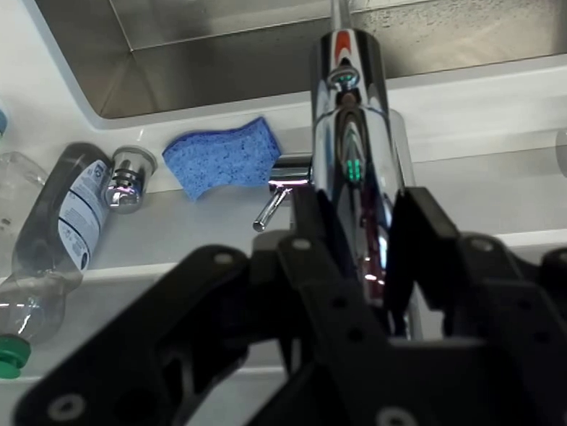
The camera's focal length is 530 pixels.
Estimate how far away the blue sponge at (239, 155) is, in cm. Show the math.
True size ≈ 11.0 cm
Opposite edges: (172, 171), (278, 147)
Apparent size = sqrt((278 - 172)^2 + (171 - 147)^2) = 109 px
Distance from the camera = focal length * true size / apparent size = 530 * 11.0 / 109 = 53.5 cm
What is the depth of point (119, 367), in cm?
8.7
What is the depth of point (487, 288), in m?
0.102
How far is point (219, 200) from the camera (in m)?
0.556
